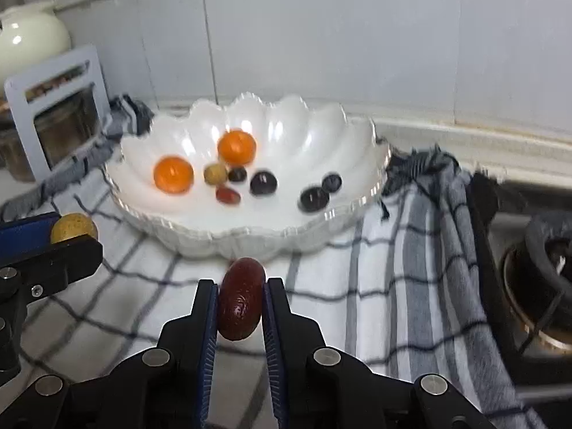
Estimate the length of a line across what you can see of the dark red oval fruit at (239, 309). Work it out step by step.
Actual span ≈ 3.1 cm
Edges: (236, 341), (245, 257)
Span in the image = sqrt((245 - 236)^2 + (341 - 257)^2) = 84 px
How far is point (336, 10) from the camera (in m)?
0.385
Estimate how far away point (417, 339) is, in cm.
20.4
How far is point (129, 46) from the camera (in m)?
0.501
